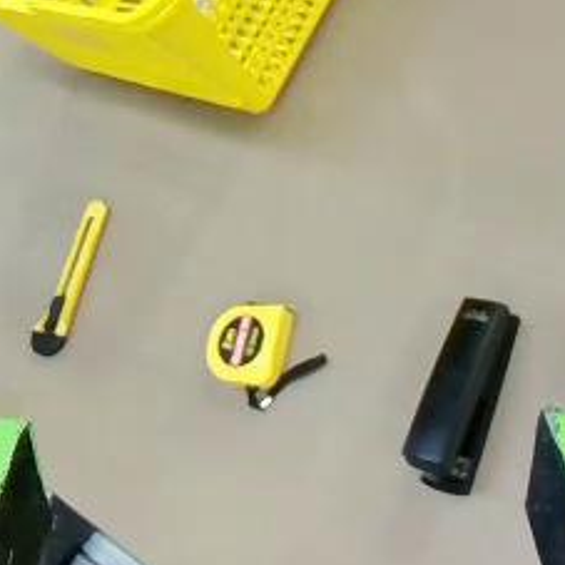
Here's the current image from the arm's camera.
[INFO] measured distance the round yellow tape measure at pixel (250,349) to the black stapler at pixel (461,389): 17.2 centimeters
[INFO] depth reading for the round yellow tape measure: 63.3 centimeters
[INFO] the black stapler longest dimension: 11.7 centimeters
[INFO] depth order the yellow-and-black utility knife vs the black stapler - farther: the yellow-and-black utility knife
